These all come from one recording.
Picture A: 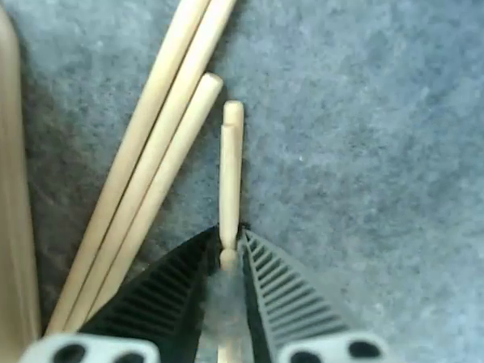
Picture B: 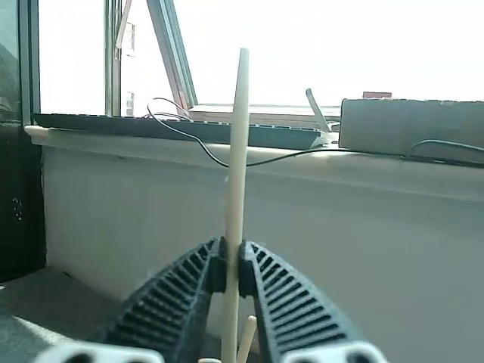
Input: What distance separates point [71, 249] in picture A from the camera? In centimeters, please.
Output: 12.6
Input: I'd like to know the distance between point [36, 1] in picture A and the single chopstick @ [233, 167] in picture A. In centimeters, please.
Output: 6.6
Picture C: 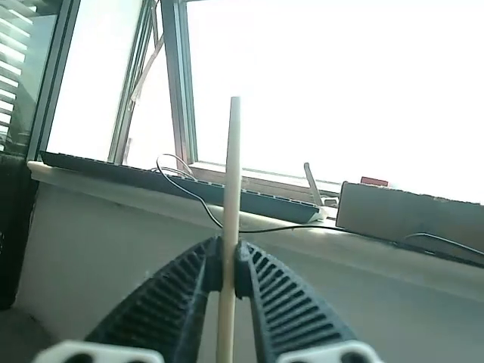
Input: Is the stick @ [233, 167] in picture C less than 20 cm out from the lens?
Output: yes
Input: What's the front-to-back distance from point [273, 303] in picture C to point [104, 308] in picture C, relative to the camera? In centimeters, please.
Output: 45.3
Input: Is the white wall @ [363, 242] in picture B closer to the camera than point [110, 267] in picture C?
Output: yes
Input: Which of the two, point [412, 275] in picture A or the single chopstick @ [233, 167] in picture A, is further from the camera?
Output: point [412, 275] in picture A
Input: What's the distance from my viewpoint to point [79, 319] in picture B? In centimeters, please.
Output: 50.5
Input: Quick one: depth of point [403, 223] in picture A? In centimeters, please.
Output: 12.1
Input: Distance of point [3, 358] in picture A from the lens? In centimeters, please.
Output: 11.8
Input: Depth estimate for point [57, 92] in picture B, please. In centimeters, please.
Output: 62.8
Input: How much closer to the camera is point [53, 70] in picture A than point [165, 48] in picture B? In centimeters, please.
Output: 72.4
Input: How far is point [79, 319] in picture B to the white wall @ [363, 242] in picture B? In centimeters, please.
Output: 42.3
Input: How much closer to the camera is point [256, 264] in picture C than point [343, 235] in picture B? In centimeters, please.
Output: 26.5
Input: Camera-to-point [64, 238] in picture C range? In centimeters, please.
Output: 60.5
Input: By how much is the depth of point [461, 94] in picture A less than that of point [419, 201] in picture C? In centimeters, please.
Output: 23.4
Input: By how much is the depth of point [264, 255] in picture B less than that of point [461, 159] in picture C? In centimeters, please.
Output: 52.8
